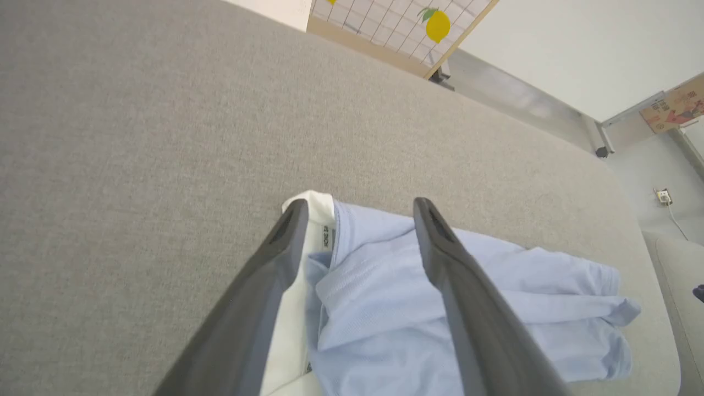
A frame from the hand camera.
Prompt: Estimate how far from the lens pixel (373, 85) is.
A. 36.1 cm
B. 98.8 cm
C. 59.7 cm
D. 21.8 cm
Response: A

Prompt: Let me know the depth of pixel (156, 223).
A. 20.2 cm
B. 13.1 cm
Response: A

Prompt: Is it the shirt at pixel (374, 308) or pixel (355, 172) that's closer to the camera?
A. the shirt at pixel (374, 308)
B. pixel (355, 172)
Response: A

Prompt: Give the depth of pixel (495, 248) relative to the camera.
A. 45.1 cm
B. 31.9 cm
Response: B

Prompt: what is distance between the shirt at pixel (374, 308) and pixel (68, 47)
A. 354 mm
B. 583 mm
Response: A

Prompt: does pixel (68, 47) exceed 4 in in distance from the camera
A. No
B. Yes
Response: B

